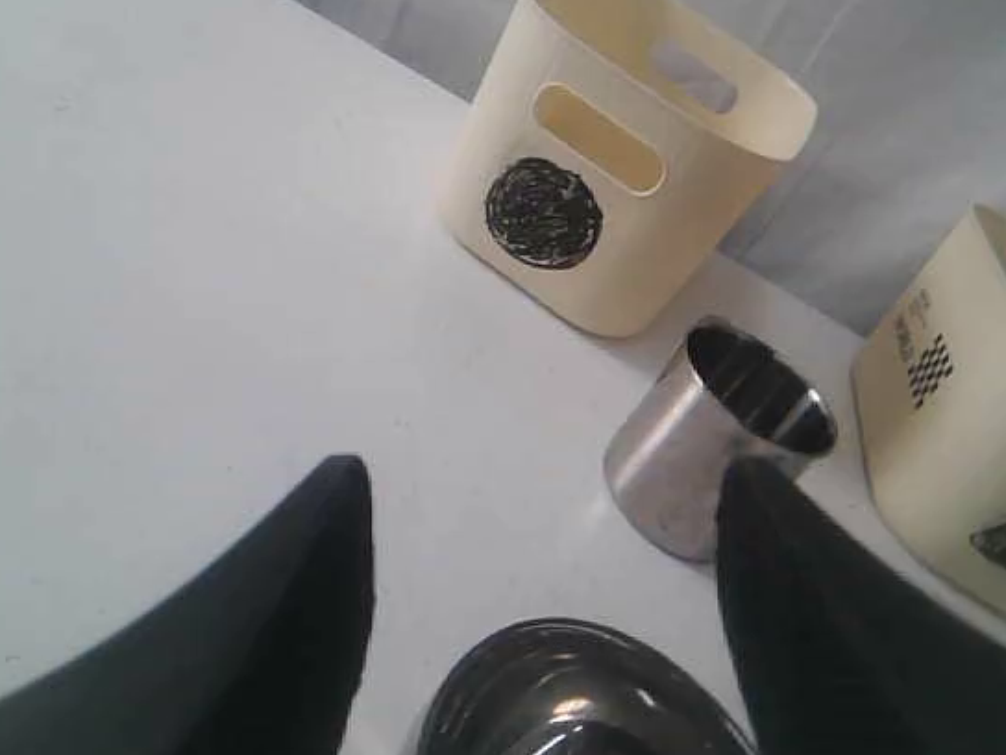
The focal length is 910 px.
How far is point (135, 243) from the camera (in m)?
0.400
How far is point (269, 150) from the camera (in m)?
0.517
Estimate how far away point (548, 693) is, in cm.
25.2
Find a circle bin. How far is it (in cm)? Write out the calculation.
Location: (631, 128)
Edges: (490, 63), (724, 232)
Span in pixels = √((724 − 490)² + (232 − 63)²) = 289 px
True span ≈ 15.6 cm
Depth = focal length × true span / span in pixels = 910 × 15.6 / 289 = 49.1 cm
